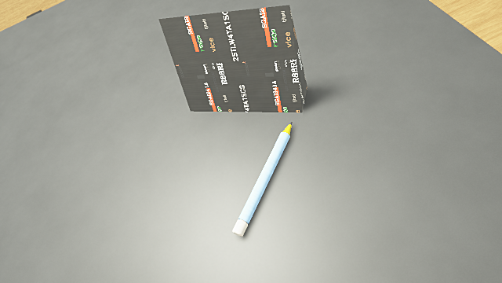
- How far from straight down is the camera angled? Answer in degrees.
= 38
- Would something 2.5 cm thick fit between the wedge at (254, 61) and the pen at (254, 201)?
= Nope.
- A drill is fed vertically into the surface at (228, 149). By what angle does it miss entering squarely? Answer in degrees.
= 0
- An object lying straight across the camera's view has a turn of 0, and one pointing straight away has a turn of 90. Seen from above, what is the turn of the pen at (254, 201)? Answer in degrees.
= 63
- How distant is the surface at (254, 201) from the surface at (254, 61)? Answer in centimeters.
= 13.6
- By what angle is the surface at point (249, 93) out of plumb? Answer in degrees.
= 19
